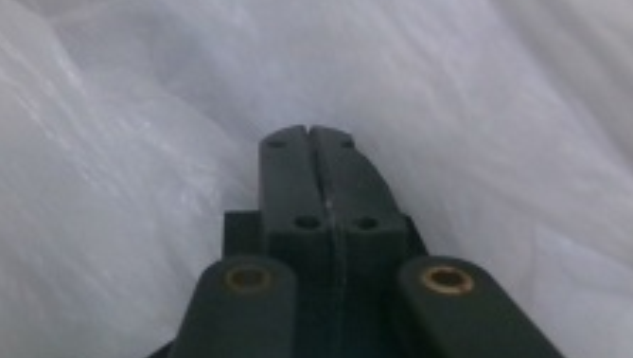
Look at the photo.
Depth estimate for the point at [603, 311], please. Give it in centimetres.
13.1 centimetres
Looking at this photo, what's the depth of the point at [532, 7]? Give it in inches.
5.6 inches
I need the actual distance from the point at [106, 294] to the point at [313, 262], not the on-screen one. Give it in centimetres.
5.9 centimetres
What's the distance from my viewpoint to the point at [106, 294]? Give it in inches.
4.8 inches
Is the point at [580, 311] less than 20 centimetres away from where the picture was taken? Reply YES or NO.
YES
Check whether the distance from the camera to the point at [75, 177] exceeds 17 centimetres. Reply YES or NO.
NO
